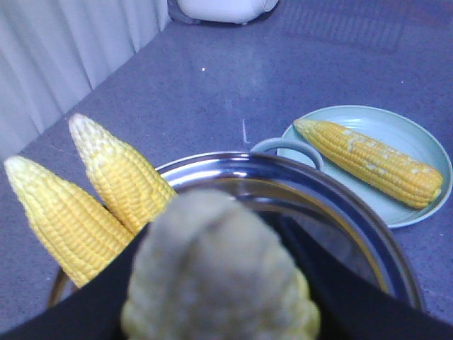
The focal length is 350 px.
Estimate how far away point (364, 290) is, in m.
0.076
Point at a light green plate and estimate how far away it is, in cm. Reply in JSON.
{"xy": [389, 127], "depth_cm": 47.4}
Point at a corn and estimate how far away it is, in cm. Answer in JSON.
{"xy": [413, 182], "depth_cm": 37.3}
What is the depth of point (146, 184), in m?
0.252
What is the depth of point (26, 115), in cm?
53.9
